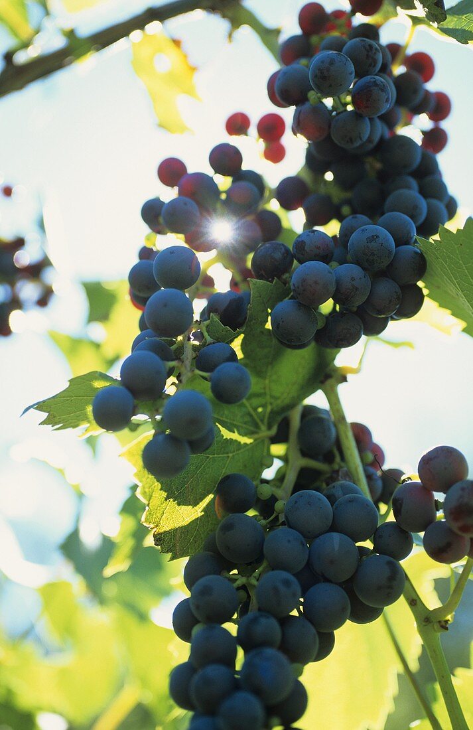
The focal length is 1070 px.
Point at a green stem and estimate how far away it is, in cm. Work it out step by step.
Position in the image: (345, 437)
Edge pixels: (328, 378), (369, 498)
Apparent size = sqrt((369 - 328)**2 + (498 - 378)**2) = 127 px
True size ~ 3.9 cm
Depth = focal length * true size / apparent size = 1070 * 3.9 / 127 = 32.9 cm
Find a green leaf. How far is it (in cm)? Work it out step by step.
Position in the image: (164, 78)
Edge pixels: (152, 34), (180, 133)
Apparent size = sqrt((180 - 152)**2 + (133 - 34)**2) = 103 px
True size ~ 4.2 cm
Depth = focal length * true size / apparent size = 1070 * 4.2 / 103 = 43.6 cm
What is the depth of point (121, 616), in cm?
43.2
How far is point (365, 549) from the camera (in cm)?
28.3
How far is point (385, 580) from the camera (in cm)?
27.0
